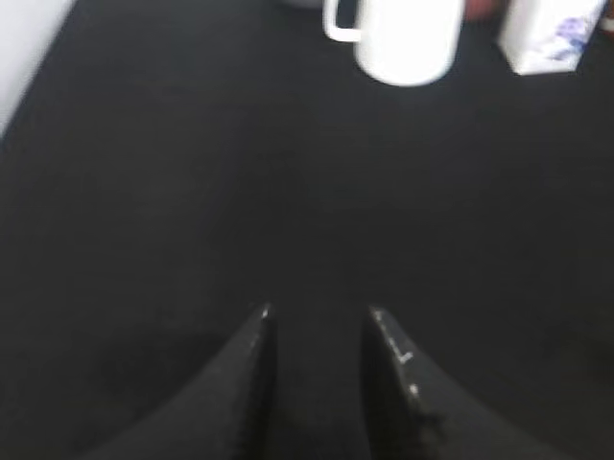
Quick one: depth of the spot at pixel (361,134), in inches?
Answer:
15.5 in
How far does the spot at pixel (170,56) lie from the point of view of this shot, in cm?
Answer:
46.4 cm
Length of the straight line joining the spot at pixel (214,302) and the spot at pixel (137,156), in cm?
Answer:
15.2 cm
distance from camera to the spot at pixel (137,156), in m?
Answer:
0.384 m
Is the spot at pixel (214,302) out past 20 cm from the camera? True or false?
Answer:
true
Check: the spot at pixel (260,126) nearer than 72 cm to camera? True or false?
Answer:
true
